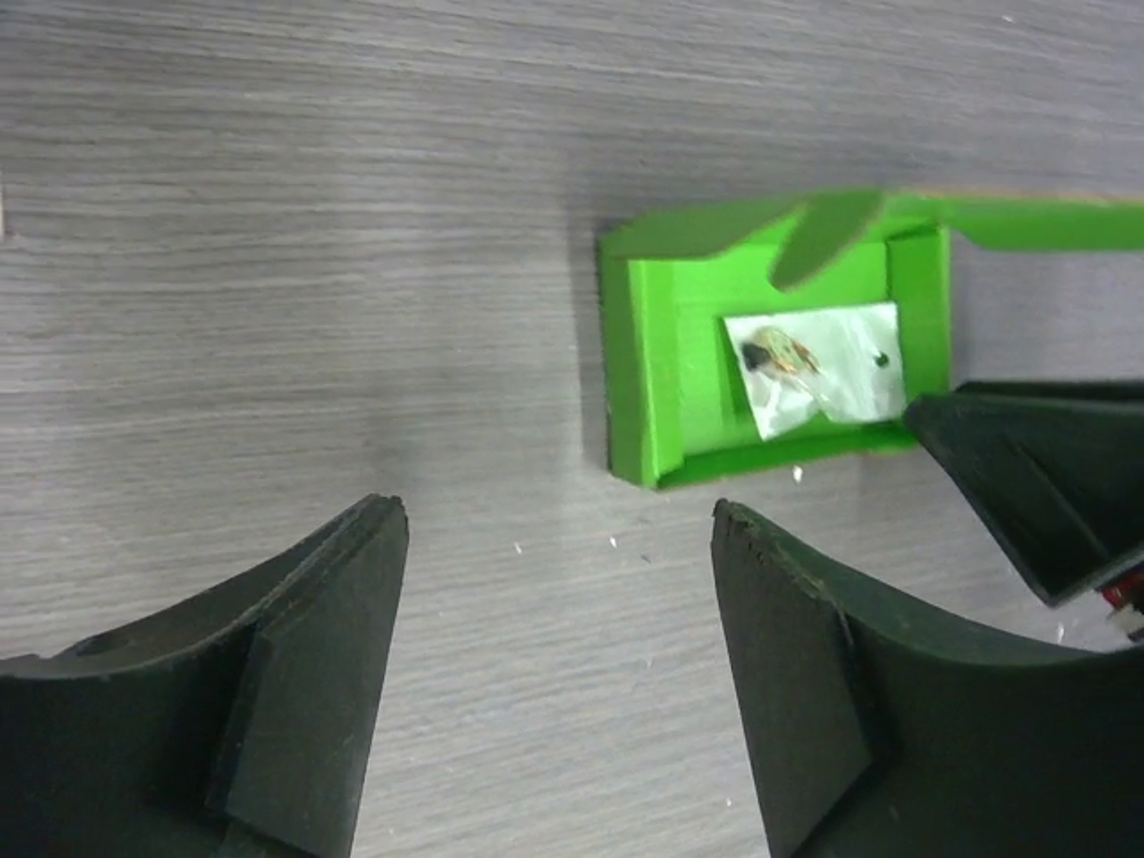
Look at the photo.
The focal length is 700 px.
(1) Is the small packet narrow enough for gripper fingers that max out at 60 mm? Reply YES or NO.
Solution: YES
(2) How does the bright green paper box at (808,269) compare with the small packet in distance from the camera? Answer farther or closer.
Solution: closer
(3) Picture the camera frozen in place: which way must the small packet move to reach the horizontal centre of the image?
Solution: left
